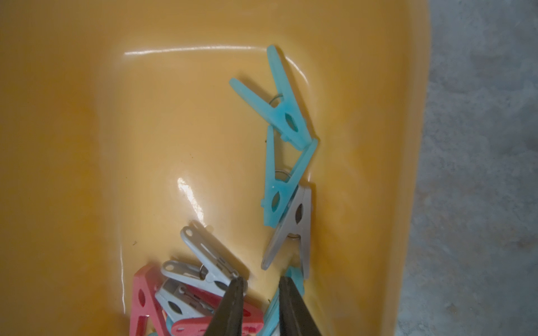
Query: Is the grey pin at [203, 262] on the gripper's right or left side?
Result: left
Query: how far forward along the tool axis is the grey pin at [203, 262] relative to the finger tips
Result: approx. 2.1 centimetres
